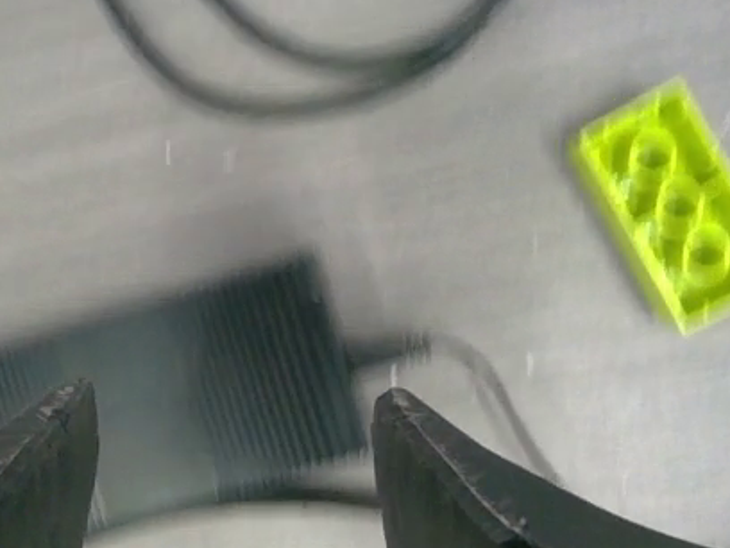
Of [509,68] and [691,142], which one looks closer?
[691,142]

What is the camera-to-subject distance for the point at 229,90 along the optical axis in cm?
26.1

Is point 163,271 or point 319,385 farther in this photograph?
point 163,271

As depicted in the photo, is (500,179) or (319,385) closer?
(319,385)

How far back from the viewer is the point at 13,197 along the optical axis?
0.261 m

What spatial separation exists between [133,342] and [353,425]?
7.3cm

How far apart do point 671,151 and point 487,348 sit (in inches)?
3.13

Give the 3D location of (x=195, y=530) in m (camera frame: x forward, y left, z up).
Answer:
(0.261, 0.059, -0.090)

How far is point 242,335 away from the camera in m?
0.235

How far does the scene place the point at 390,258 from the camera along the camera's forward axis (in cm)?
26.1

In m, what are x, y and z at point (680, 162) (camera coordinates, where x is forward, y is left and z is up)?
(0.243, -0.090, 0.032)

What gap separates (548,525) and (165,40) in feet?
0.740

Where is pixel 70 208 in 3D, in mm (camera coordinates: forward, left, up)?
(261, 103, 23)

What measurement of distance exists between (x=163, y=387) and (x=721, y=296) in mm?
168

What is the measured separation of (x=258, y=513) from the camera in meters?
0.261

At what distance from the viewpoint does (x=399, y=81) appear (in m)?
0.260

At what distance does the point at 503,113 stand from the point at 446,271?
2.11 inches

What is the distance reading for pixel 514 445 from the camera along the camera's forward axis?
0.858 ft

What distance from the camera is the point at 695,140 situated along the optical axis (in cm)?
23.9

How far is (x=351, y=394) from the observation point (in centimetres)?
23.5

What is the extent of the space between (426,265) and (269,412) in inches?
2.81
